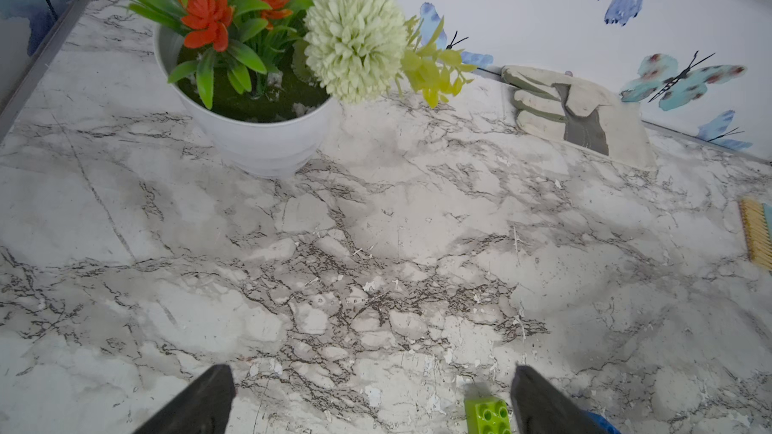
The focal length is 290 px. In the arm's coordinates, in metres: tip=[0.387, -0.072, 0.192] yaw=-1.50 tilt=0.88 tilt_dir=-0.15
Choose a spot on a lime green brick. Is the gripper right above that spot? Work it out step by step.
Lime green brick: pixel (487, 410)
Where the gripper would land: (317, 353)
Gap right in the picture ≈ 0.151 m
Gap up in the picture ≈ -0.045 m
Picture right, in the arm's axes = (cos(yaw), sin(yaw)) = (cos(-1.50), sin(-1.50)) = (0.071, -0.997)
Picture up, in the arm's axes = (-sin(yaw), cos(yaw)) = (0.997, 0.071)
Move = gap right × picture right + gap up × picture up = 0.151 × (0.071, -0.997) + (-0.045) × (0.997, 0.071) = (-0.034, -0.154) m
New position = tip + move = (0.387, -0.072) + (-0.034, -0.154) = (0.353, -0.226) m
Length of the move = √((-0.034)² + (-0.154)²) = 0.158 m
Lined up (within 0.02 m)? 0.158 ≥ 0.02, so no
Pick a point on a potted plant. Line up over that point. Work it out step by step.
Potted plant: pixel (268, 46)
Where the gripper would land: (317, 353)
Gap right in the picture ≈ -0.053 m
Gap up in the picture ≈ 0.169 m
Picture right, in the arm's axes = (cos(yaw), sin(yaw)) = (cos(-1.50), sin(-1.50)) = (0.071, -0.997)
Picture up, in the arm's axes = (-sin(yaw), cos(yaw)) = (0.997, 0.071)
Move = gap right × picture right + gap up × picture up = -0.053 × (0.071, -0.997) + 0.169 × (0.997, 0.071) = (0.165, 0.065) m
New position = tip + move = (0.387, -0.072) + (0.165, 0.065) = (0.552, -0.007) m
Length of the move = √(0.165² + 0.065²) = 0.177 m
Lined up to begin with (within 0.02 m)? 0.177 ≥ 0.02, so no
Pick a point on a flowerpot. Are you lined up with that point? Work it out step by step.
Flowerpot: pixel (268, 150)
Where the gripper would land: (317, 353)
Gap right in the picture ≈ -0.053 m
Gap up in the picture ≈ 0.135 m
Picture right, in the arm's axes = (cos(yaw), sin(yaw)) = (cos(-1.50), sin(-1.50)) = (0.071, -0.997)
Picture up, in the arm's axes = (-sin(yaw), cos(yaw)) = (0.997, 0.071)
Move = gap right × picture right + gap up × picture up = -0.053 × (0.071, -0.997) + 0.135 × (0.997, 0.071) = (0.131, 0.062) m
New position = tip + move = (0.387, -0.072) + (0.131, 0.062) = (0.518, -0.010) m
Length of the move = √(0.131² + 0.062²) = 0.145 m
Lined up (within 0.02 m)? 0.145 ≥ 0.02, so no
